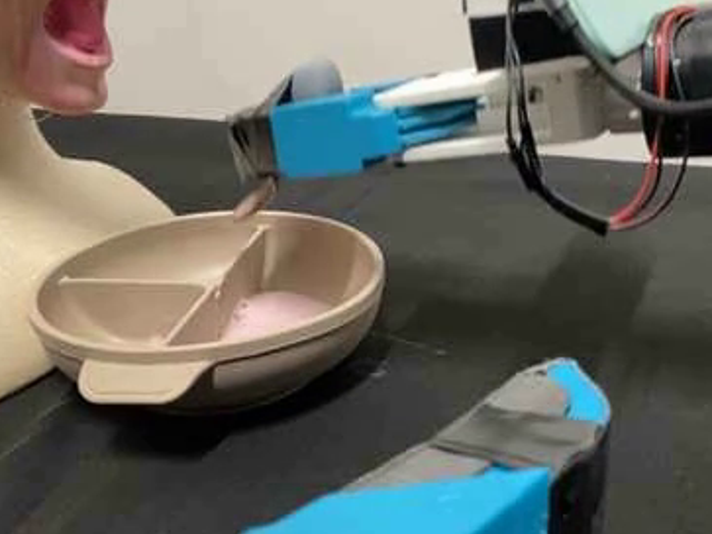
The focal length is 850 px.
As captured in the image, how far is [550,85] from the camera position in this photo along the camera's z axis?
1.130 ft

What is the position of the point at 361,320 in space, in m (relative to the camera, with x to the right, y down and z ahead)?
(0.003, 0.027, 0.429)

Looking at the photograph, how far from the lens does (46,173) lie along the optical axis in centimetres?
52.5

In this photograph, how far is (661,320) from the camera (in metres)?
0.47

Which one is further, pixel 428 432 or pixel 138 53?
pixel 138 53

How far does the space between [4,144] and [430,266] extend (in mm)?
252

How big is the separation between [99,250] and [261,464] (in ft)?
0.59

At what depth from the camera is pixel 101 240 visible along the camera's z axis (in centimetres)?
50.5

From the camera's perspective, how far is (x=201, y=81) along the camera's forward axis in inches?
35.56

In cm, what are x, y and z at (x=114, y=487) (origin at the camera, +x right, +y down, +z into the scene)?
(-10.4, 9.7, 38.7)

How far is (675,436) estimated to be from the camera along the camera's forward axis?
0.38m

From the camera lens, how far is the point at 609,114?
344mm

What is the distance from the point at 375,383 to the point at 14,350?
186mm

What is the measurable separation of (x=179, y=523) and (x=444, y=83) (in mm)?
216

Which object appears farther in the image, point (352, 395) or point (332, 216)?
point (332, 216)

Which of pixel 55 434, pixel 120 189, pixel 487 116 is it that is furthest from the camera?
pixel 120 189

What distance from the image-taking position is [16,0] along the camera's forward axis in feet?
1.37

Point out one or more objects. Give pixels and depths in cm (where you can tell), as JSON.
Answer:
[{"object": "bowl", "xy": [208, 305], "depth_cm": 46.0}, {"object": "spoon", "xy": [252, 195]}]
